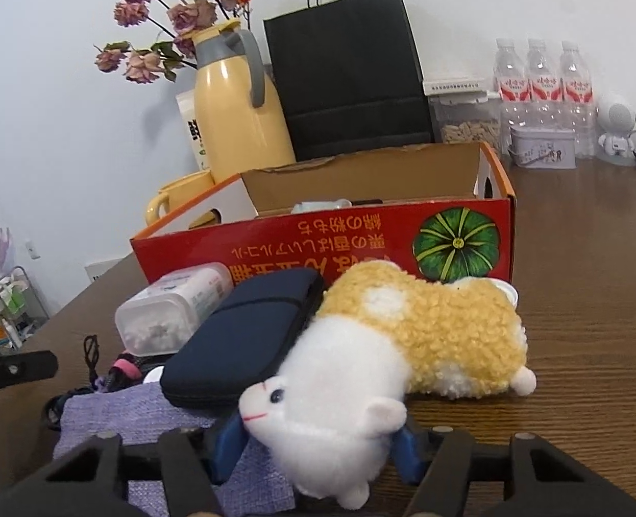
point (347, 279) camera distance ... 18.2 centimetres
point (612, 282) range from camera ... 22.9 centimetres
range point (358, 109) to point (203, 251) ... 43.1 centimetres
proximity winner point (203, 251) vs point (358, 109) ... point (203, 251)
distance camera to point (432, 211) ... 23.4 centimetres
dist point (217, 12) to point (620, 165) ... 75.9 centimetres
